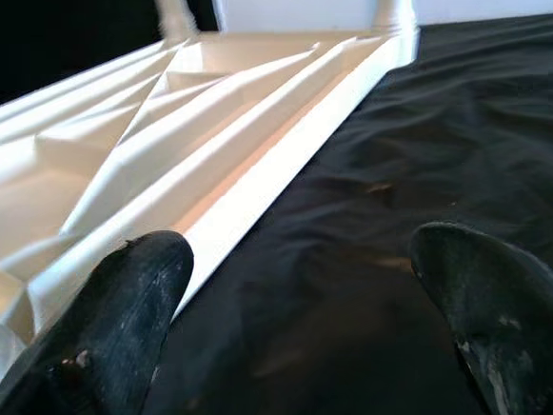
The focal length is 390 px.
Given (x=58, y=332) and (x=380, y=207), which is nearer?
(x=58, y=332)

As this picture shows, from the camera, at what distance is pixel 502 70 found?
379 millimetres

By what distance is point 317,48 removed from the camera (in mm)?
403

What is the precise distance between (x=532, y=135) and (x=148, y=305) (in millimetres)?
281

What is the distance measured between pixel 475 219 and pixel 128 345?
0.19 meters

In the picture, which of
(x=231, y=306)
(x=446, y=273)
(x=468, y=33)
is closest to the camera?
(x=446, y=273)

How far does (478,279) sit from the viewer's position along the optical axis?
7.5 centimetres

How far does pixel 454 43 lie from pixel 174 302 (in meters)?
0.52

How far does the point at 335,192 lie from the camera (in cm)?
24.3

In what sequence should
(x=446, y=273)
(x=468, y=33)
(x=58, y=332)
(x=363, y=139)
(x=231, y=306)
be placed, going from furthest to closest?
(x=468, y=33) → (x=363, y=139) → (x=231, y=306) → (x=446, y=273) → (x=58, y=332)

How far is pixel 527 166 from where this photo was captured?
0.759 ft

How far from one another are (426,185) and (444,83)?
19.3cm

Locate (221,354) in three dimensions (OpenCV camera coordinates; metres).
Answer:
(-0.023, 0.060, 0.157)

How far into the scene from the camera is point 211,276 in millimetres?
193

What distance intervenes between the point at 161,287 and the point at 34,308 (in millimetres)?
81

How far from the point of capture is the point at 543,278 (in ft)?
0.21

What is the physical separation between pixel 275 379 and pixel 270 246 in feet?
0.25

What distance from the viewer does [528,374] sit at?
2.50 inches

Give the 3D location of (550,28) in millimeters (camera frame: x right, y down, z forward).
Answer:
(338, -221, 475)

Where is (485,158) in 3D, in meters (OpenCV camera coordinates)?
(0.135, -0.032, 0.247)

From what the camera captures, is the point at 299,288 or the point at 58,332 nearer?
the point at 58,332

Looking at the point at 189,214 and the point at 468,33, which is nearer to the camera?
the point at 189,214

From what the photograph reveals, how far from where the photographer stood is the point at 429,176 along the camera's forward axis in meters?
0.24
